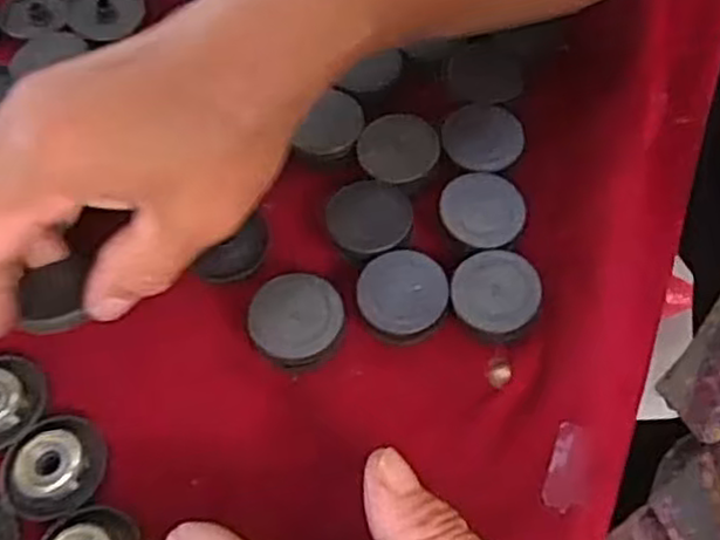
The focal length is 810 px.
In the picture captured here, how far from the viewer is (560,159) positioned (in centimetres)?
32.5

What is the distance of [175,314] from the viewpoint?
313mm

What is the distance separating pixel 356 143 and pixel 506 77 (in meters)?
0.071

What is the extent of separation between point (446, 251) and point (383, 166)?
0.154ft

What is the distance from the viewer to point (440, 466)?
0.925 feet

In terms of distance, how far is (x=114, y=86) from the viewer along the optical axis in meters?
0.248

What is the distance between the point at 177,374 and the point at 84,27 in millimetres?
175

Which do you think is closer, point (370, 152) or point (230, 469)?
point (230, 469)

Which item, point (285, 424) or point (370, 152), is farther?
point (370, 152)

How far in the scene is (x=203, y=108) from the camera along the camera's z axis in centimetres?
24.9

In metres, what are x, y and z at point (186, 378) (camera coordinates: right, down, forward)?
(-0.060, 0.038, 0.306)

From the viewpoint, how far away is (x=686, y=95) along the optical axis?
1.374ft

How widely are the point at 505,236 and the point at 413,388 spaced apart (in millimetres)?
66

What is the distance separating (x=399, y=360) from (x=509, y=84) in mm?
127

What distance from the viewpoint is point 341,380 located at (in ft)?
0.985

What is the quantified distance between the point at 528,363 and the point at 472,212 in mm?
61

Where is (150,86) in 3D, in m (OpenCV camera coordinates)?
(-0.060, -0.055, 0.247)

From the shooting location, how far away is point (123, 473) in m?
0.296

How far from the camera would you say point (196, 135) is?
25.1 centimetres

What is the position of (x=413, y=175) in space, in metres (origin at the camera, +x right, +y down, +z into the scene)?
(0.023, -0.038, 0.322)
